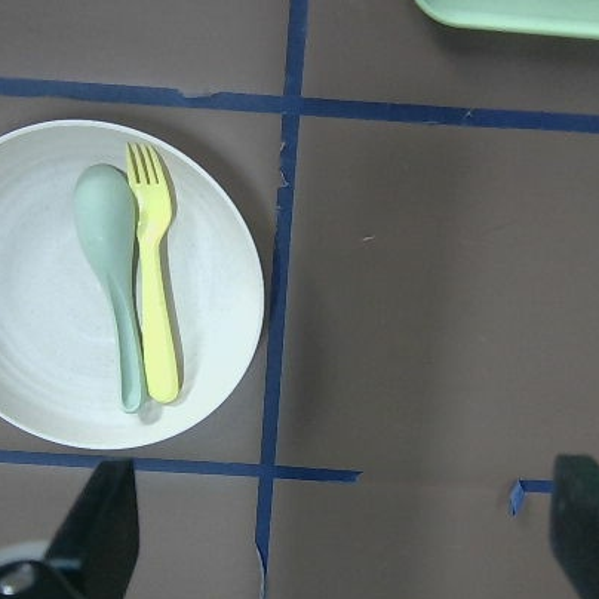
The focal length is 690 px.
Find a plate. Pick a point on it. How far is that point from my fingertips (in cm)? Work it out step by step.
Where the fingertips would meet: at (341, 474), depth ≈ 15.9 cm
Plate: at (15, 310), depth ≈ 42.8 cm
Forward = object depth - fingertip depth = 42.8 - 15.9 = 26.9 cm
Right of the fingertips ≈ -18.2 cm
Down from the fingertips ≈ -3.6 cm
Total distance = √(forward² + right² + down²) = √(26.9² + (-18.2)² + (-3.6)²) = 32.7 cm
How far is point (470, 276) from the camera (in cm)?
42.1
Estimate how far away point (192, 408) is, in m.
0.433
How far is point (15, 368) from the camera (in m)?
0.433
